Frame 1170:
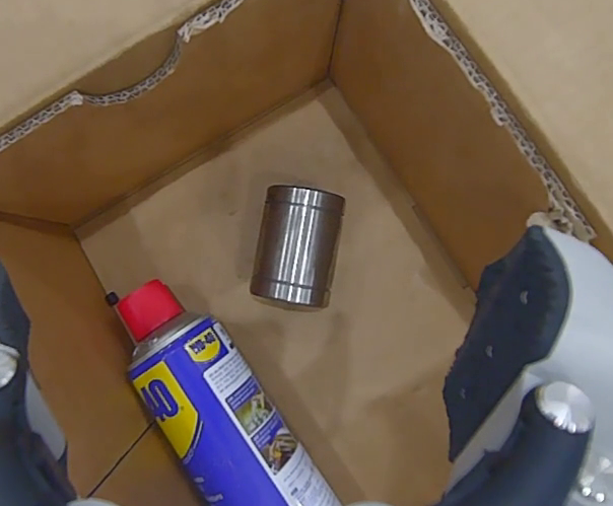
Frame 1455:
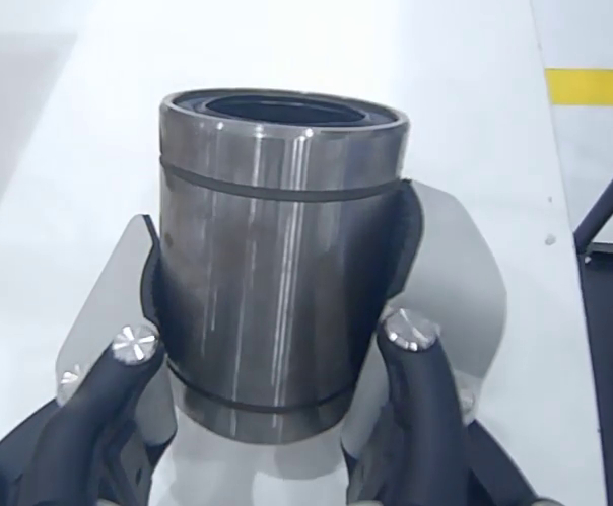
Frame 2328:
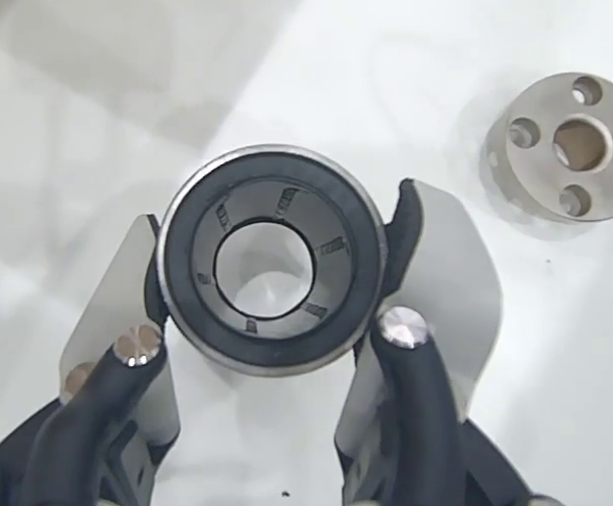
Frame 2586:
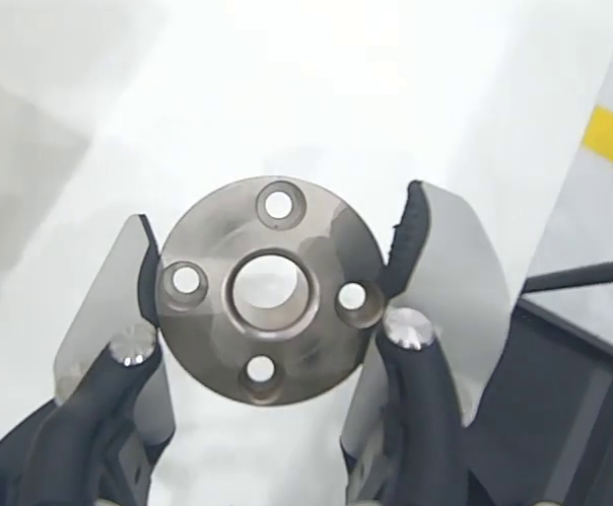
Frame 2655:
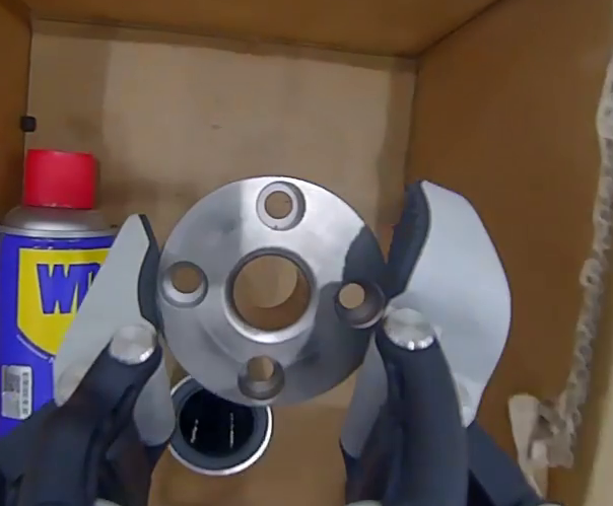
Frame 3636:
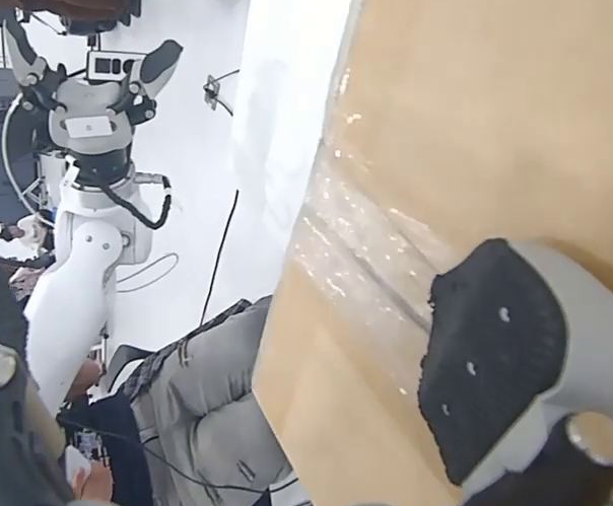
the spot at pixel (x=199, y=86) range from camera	2182 mm
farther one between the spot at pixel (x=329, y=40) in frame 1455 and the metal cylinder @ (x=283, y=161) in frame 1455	the spot at pixel (x=329, y=40) in frame 1455
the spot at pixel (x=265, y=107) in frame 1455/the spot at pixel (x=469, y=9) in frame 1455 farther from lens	the spot at pixel (x=469, y=9) in frame 1455
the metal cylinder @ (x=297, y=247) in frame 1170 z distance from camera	291 mm
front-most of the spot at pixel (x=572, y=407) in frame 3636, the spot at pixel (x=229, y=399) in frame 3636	the spot at pixel (x=572, y=407) in frame 3636
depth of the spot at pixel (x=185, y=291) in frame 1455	99 mm
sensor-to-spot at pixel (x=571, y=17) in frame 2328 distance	213 mm
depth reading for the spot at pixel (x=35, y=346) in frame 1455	163 mm
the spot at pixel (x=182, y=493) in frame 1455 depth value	143 mm
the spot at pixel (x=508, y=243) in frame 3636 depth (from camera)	93 mm
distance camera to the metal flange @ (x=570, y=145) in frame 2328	187 mm
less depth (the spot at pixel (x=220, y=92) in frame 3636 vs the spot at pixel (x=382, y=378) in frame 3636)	the spot at pixel (x=382, y=378) in frame 3636
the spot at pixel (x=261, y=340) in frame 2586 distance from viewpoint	110 mm
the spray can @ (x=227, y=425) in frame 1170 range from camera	271 mm
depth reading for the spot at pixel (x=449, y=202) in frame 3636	117 mm
